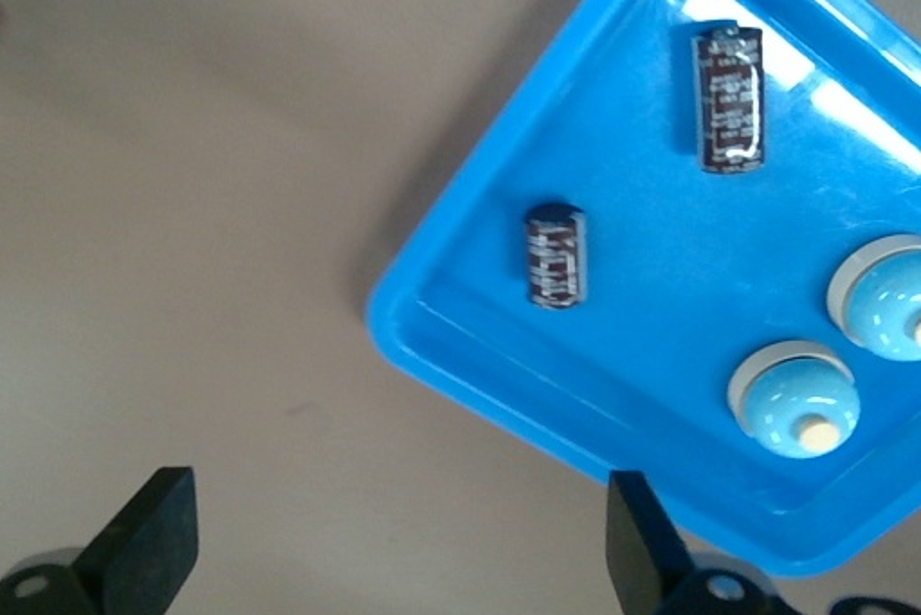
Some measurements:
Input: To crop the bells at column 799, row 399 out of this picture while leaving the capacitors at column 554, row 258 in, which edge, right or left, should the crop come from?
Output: right
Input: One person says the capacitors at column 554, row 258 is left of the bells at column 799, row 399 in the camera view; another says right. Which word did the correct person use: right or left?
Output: left
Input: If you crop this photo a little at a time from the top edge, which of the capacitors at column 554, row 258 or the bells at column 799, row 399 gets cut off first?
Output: the capacitors
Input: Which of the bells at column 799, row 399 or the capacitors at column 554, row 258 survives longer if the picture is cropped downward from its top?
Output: the bells
